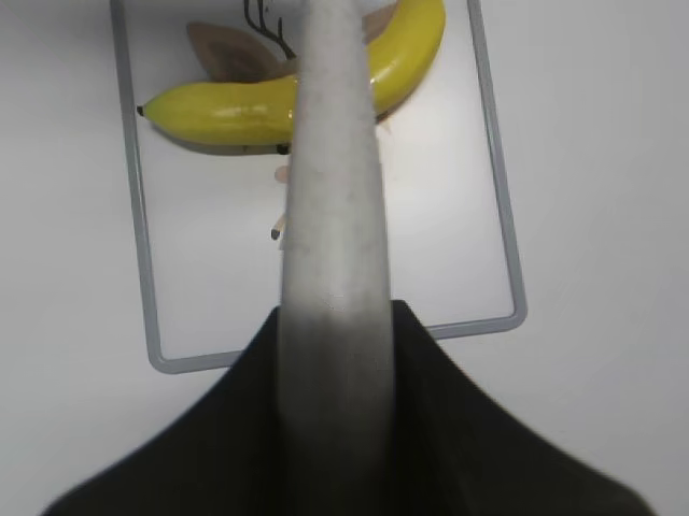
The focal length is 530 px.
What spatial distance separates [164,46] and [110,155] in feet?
0.242

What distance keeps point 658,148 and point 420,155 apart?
0.140 metres

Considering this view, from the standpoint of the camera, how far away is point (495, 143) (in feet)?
1.035

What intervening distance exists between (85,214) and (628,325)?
12.91 inches

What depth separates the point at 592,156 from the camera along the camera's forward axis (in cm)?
31.6

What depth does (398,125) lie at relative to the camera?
317mm

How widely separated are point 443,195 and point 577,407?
0.146m

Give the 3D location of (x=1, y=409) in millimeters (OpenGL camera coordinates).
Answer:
(-205, -102, -316)

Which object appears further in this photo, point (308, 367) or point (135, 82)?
point (135, 82)

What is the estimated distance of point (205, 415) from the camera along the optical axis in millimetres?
76

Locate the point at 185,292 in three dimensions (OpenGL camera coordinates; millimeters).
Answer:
(-95, -33, -314)

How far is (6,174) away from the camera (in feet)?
1.059

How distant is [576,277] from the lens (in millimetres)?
312

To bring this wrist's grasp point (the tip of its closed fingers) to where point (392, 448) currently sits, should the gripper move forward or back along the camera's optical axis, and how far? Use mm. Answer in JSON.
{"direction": "back", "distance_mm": 35}

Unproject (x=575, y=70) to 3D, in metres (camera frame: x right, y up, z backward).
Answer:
(0.137, 0.100, -0.319)

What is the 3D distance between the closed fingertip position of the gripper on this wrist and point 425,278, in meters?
0.196

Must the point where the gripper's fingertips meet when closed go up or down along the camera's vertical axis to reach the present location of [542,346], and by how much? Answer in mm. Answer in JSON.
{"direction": "down", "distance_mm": 38}

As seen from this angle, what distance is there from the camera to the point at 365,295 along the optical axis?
0.086 meters

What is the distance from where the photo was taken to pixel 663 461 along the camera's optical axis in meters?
0.307

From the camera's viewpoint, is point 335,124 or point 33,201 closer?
point 335,124

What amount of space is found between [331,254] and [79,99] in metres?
0.299

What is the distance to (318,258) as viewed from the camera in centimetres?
8.7

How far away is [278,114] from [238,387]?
0.741 ft

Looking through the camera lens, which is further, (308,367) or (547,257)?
(547,257)

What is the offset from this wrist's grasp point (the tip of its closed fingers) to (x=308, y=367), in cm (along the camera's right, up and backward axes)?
(-0.5, 0.5, 3.8)
